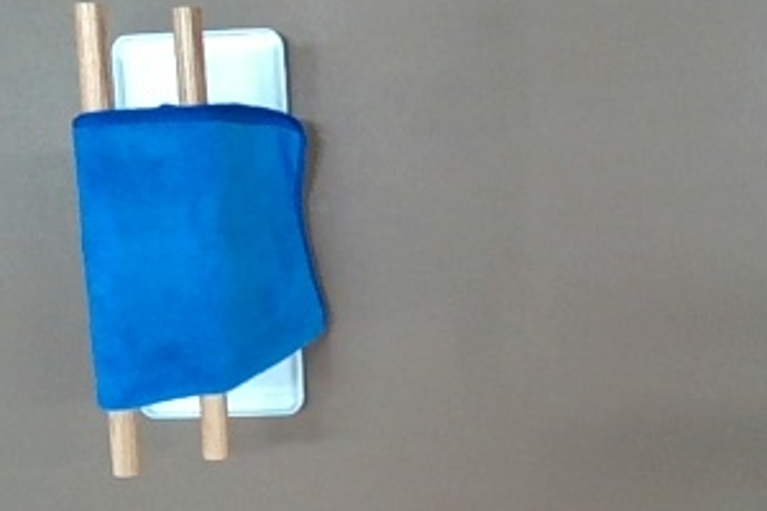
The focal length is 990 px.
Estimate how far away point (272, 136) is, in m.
0.576
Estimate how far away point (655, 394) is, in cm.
63.5
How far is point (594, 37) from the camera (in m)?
0.606
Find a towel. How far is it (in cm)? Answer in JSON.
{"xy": [200, 272], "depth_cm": 51.9}
